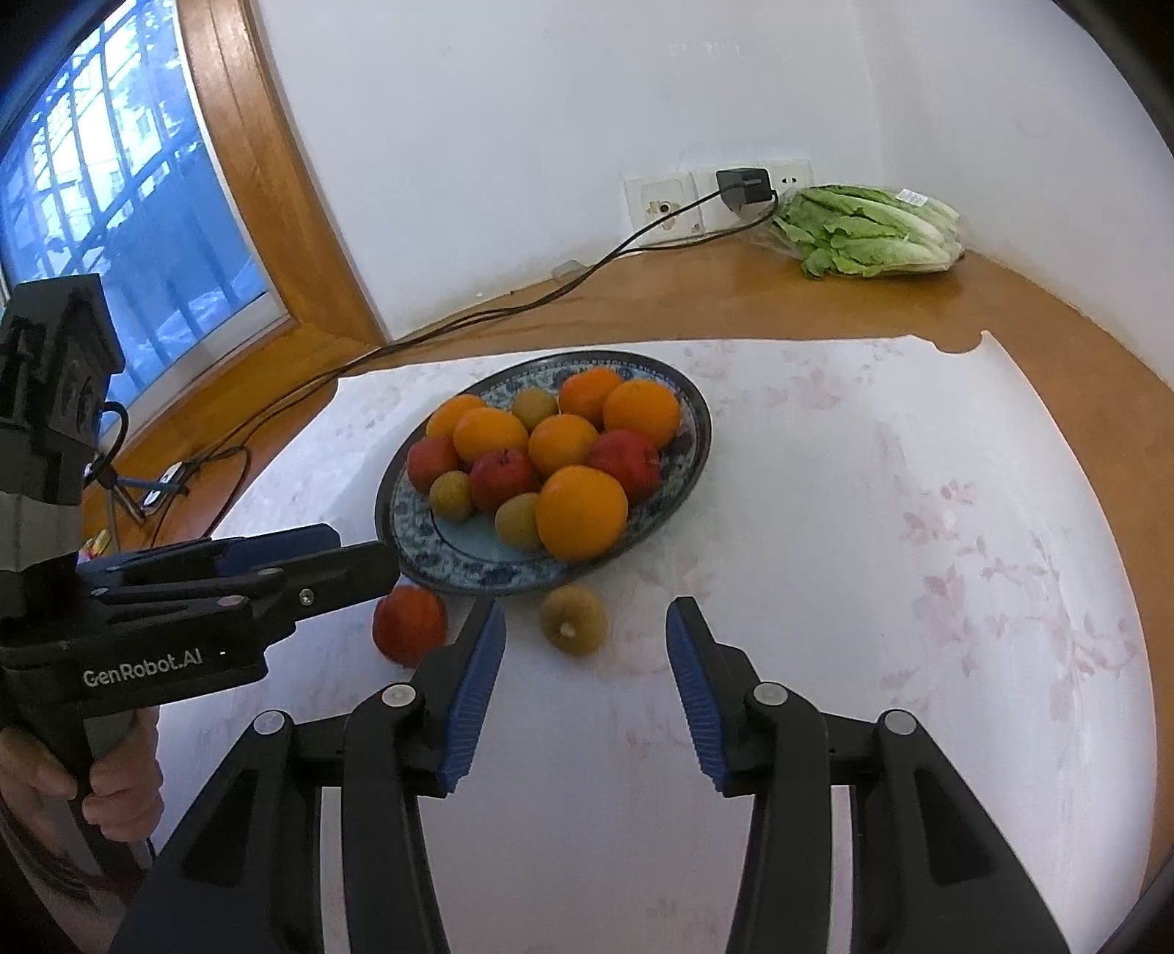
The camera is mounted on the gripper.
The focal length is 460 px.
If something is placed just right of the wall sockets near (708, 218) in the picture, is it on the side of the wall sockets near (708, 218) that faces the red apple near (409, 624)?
no
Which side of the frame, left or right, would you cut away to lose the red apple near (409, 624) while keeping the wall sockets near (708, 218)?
left
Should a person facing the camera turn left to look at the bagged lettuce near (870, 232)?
yes
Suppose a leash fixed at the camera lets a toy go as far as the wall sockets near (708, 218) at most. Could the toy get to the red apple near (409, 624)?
yes
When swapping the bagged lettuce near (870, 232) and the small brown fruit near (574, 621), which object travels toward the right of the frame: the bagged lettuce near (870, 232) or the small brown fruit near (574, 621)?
the small brown fruit
